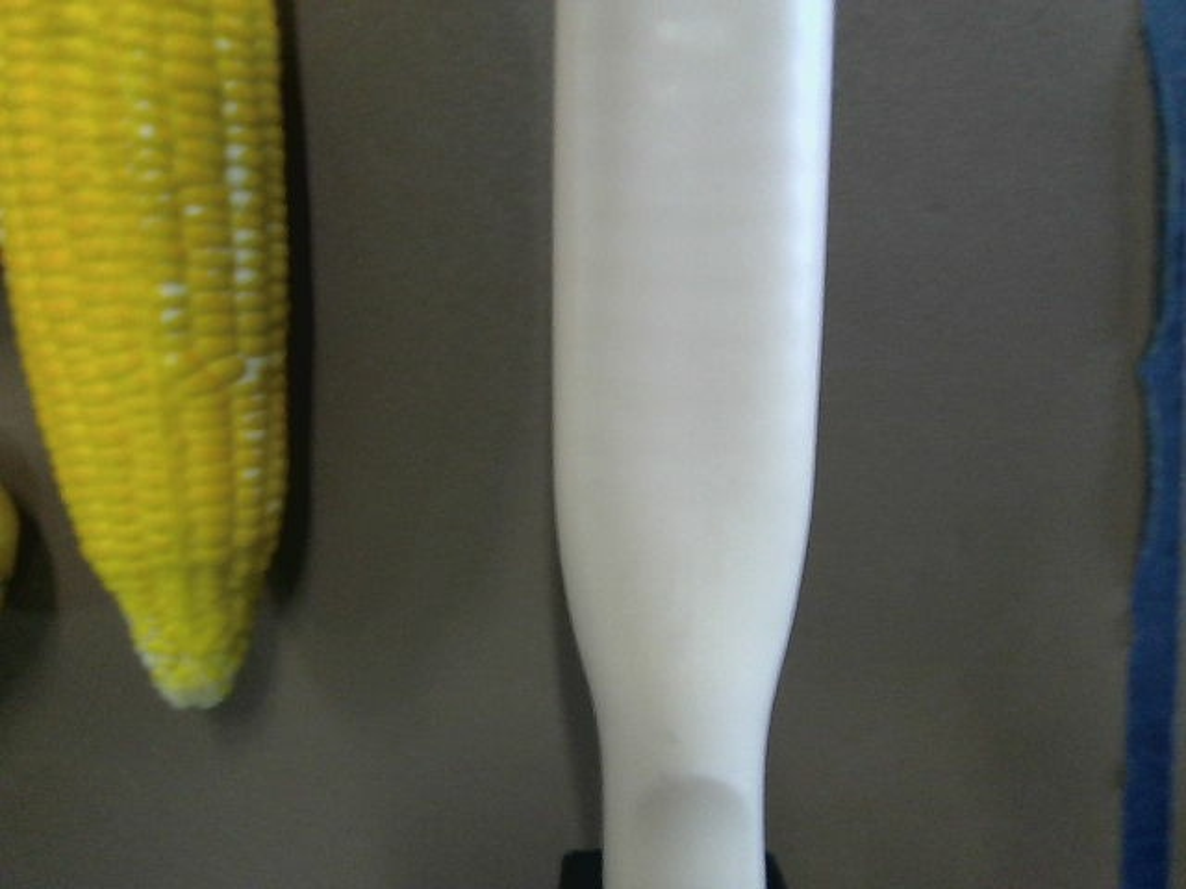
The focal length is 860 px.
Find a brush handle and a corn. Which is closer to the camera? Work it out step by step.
Brush handle: at (688, 369), depth ≈ 10.7 cm
Corn: at (167, 369), depth ≈ 13.4 cm
Depths: 10.7 < 13.4
Closer: brush handle
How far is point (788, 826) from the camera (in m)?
0.193
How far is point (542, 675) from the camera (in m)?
0.190
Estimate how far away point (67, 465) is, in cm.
14.0
